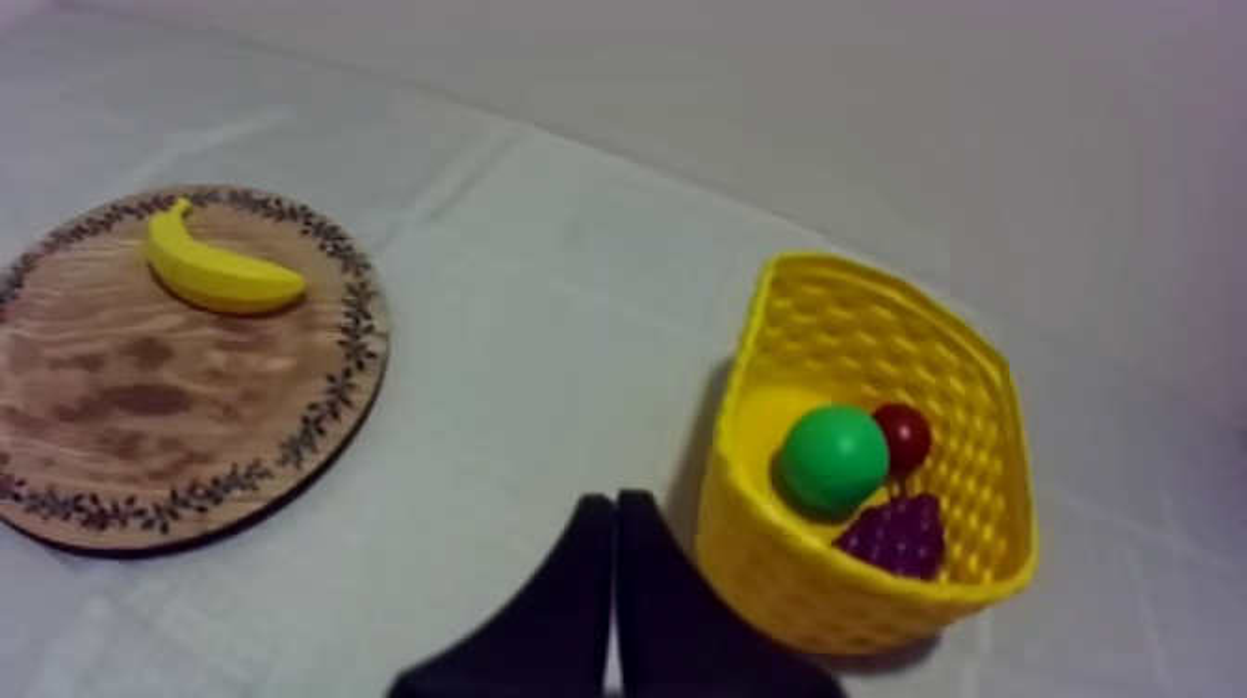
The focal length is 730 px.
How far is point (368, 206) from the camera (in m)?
0.507
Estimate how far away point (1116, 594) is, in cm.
43.3
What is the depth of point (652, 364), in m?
0.471
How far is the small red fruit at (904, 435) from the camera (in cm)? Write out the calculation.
Physical size ~ 4.5 cm
Edge pixels: (896, 402), (914, 471)
Size in the image = sqrt((914 - 896)**2 + (471 - 402)**2) = 71 px
Depth = focal length * physical size / size in the image = 730 * 4.5 / 71 = 46.3 cm
